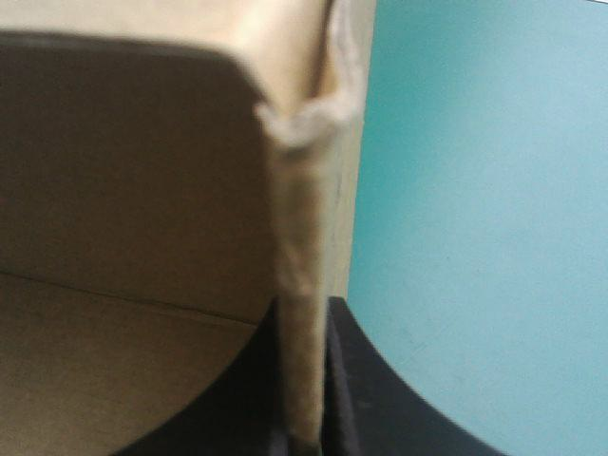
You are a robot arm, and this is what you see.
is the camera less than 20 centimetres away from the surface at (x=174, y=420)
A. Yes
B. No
A. Yes

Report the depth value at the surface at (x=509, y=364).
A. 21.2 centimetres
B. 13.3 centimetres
A. 21.2 centimetres

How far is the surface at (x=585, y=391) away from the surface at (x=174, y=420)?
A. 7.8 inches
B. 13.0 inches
A. 7.8 inches

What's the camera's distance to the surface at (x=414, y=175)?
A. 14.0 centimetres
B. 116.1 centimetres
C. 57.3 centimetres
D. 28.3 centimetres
D. 28.3 centimetres

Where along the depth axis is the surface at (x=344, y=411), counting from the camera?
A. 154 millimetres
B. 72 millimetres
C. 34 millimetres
B. 72 millimetres

